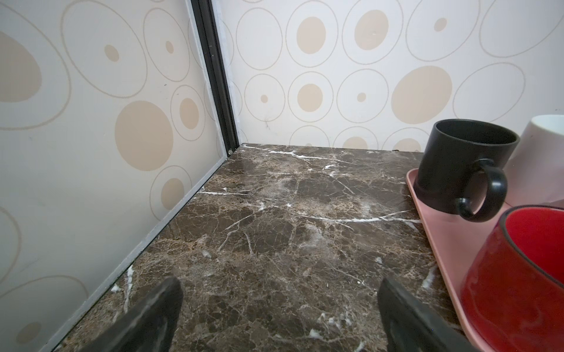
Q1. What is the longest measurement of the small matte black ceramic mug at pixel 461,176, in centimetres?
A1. about 12.1 cm

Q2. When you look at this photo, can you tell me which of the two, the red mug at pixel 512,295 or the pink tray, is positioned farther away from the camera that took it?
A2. the pink tray

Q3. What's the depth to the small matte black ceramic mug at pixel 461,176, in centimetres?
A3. about 23.8 cm

